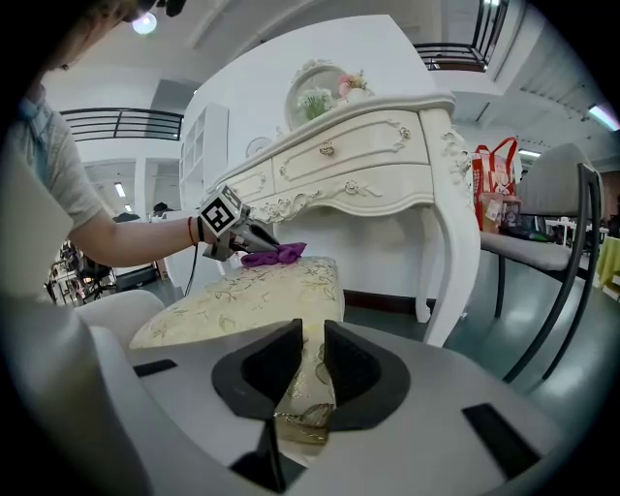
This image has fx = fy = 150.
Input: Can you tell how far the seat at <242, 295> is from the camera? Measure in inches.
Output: 6.9 in.
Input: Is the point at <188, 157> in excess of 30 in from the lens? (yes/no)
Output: Yes.
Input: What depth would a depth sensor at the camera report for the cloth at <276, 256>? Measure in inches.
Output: 13.0 in.
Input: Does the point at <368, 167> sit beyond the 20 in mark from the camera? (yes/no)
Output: No.
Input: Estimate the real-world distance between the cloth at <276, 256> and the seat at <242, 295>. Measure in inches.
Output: 6.4 in.
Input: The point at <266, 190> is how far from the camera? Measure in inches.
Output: 17.6 in.
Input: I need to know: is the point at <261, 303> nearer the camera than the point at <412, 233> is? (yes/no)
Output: Yes.
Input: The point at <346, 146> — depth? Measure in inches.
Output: 10.8 in.
